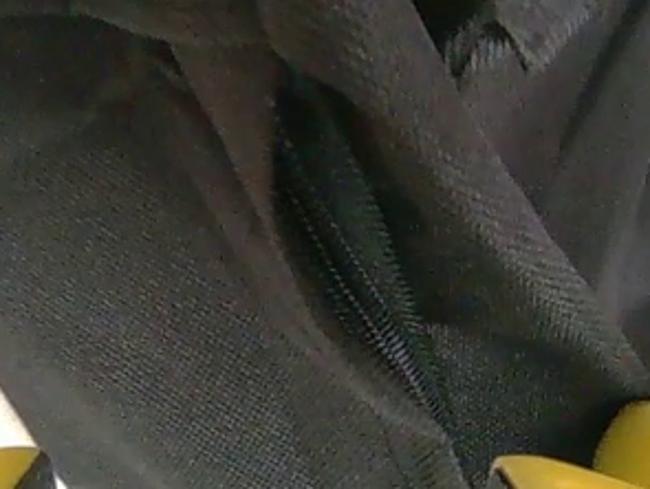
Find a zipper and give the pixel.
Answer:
[344, 250]

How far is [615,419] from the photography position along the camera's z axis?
14.4 centimetres

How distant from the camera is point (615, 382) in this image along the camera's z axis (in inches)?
5.49

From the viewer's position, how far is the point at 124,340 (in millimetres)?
142

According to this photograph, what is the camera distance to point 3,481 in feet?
0.266

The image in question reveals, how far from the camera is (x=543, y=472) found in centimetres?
8.8

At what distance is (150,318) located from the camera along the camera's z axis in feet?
0.454

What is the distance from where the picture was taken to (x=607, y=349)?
0.439 feet

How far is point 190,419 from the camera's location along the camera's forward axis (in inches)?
5.64
